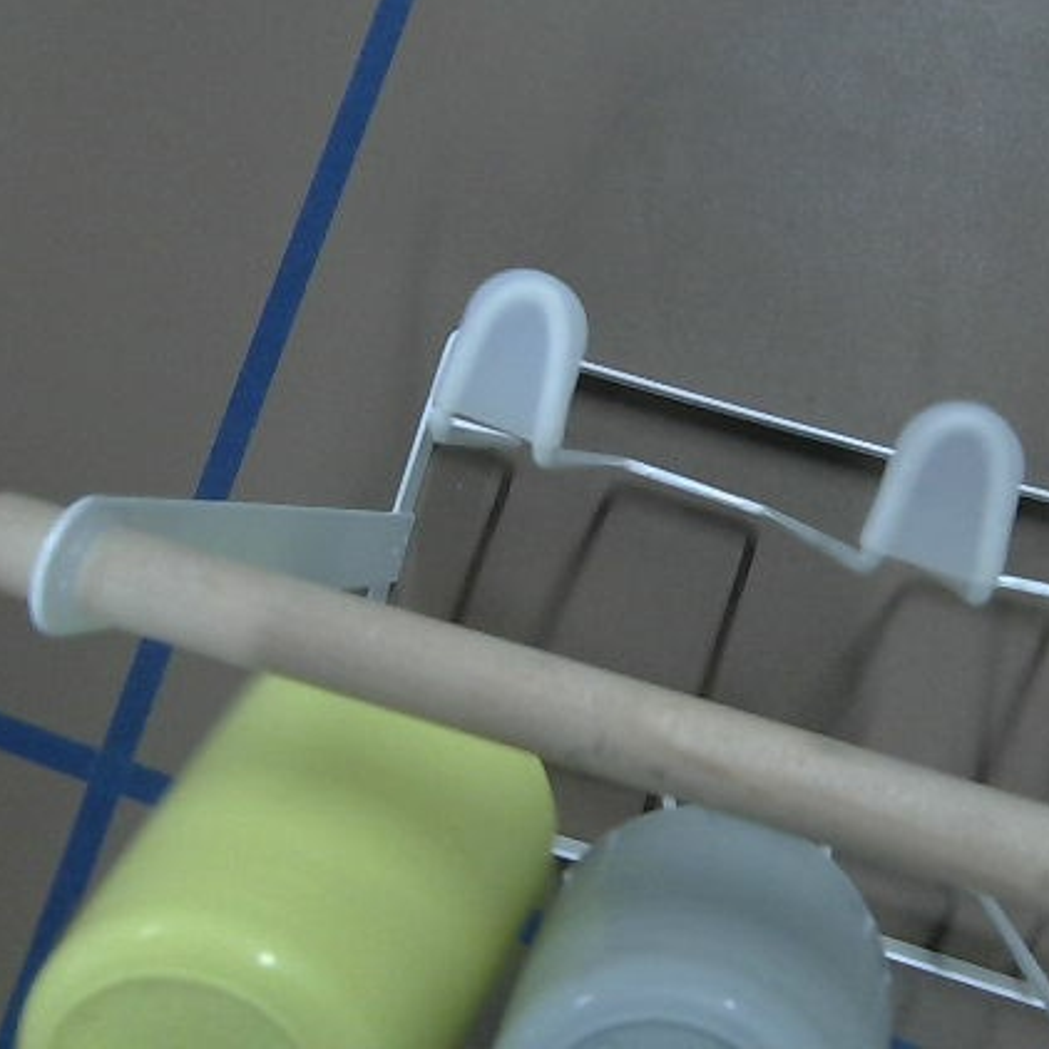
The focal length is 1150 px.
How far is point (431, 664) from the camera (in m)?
0.15
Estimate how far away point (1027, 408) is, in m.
0.32
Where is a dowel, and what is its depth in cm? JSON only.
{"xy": [930, 826], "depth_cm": 14.8}
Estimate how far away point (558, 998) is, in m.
0.17
